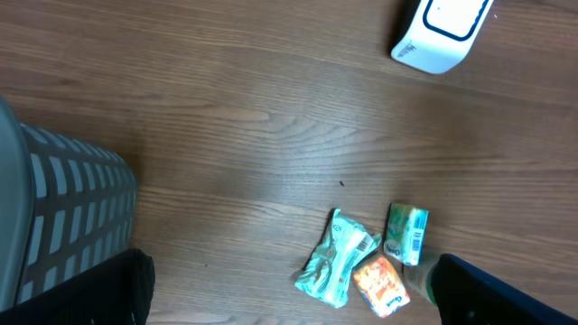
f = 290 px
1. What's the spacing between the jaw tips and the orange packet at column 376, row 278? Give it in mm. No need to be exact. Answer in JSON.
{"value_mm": 354}
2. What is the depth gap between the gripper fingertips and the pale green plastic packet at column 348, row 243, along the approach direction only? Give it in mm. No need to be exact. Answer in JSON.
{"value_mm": 238}
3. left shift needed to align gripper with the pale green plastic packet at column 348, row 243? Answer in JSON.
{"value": false}
